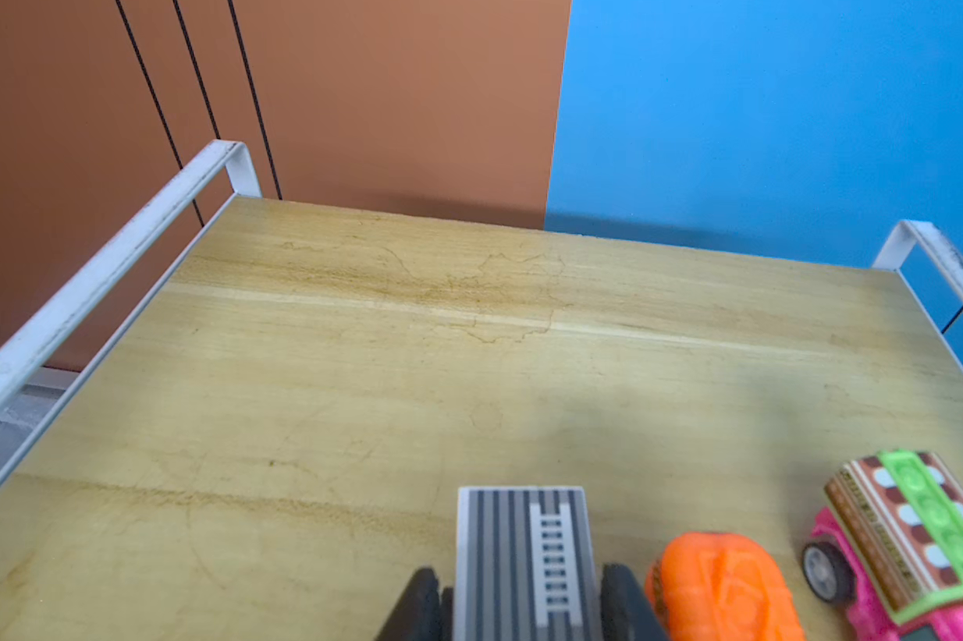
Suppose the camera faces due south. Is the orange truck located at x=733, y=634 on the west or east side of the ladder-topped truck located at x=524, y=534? West.
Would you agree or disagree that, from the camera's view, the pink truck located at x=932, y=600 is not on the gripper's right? Disagree.
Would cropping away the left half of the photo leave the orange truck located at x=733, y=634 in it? Yes.
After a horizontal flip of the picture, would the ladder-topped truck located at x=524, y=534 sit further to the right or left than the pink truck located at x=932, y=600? Right.
